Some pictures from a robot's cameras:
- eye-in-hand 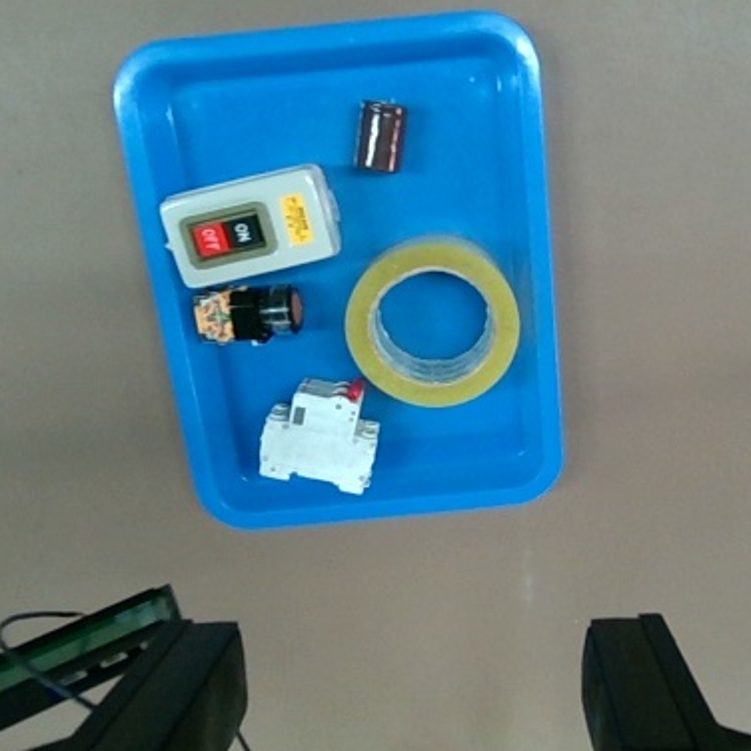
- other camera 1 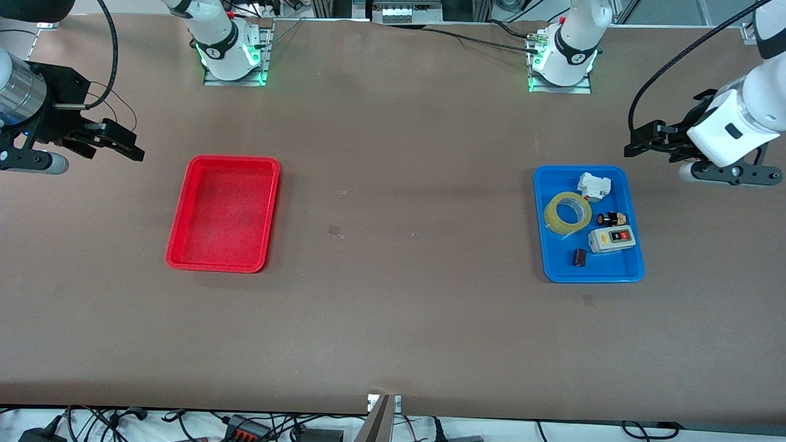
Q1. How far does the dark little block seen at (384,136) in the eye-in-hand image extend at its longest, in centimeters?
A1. 4.4 cm

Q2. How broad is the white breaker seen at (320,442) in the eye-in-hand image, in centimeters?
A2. 7.7 cm

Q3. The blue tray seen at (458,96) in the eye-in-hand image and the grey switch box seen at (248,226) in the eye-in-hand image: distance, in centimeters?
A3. 16.1 cm

